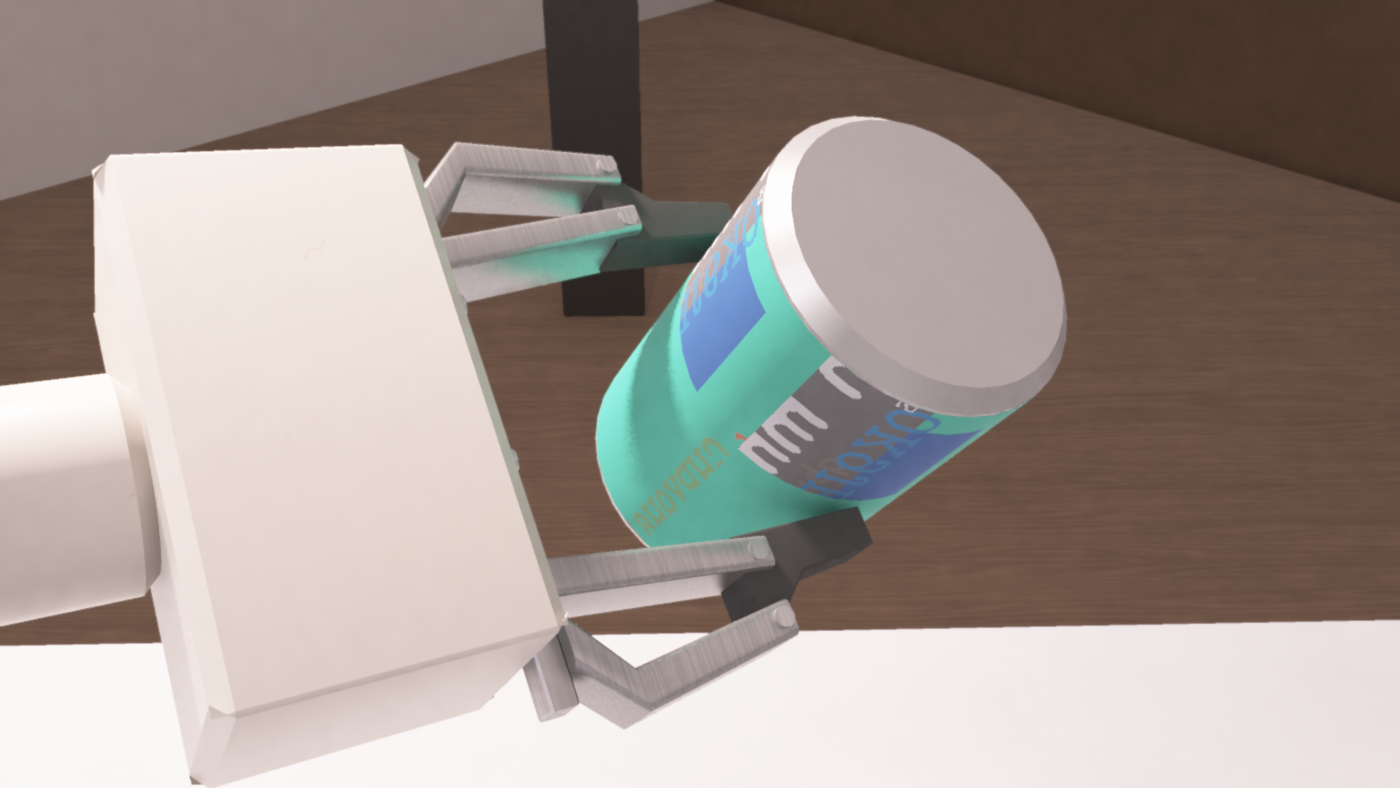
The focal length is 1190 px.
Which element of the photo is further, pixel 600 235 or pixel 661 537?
pixel 661 537

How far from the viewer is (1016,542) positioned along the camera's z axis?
5.190 feet

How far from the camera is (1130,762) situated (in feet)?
1.38

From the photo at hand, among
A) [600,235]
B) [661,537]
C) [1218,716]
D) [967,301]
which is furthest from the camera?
[1218,716]

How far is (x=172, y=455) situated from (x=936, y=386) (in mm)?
137

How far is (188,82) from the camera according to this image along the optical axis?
261.0 cm

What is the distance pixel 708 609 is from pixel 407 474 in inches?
50.99

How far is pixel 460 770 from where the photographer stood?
1.368 ft

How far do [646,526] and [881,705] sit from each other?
0.18 metres

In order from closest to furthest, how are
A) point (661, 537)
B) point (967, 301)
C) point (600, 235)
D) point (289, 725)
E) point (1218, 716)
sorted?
point (289, 725) < point (967, 301) < point (600, 235) < point (661, 537) < point (1218, 716)

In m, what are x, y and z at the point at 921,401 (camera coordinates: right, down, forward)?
(0.043, 0.001, 0.231)

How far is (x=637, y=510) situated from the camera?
0.30 meters

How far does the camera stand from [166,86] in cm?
258.0

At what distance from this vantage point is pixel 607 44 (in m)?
1.79

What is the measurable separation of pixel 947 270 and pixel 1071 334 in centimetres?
187.2

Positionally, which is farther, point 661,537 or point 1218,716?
point 1218,716

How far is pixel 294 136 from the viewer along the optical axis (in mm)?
2728

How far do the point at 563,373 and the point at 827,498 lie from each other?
1.67 m

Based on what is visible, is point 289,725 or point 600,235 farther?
point 600,235

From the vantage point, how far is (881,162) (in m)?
0.25

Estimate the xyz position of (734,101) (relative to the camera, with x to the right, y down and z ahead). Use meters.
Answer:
(0.085, -0.719, 2.930)

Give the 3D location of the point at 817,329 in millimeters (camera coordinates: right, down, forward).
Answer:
(23, -12, 228)

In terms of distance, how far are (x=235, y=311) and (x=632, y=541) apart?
138.8 cm
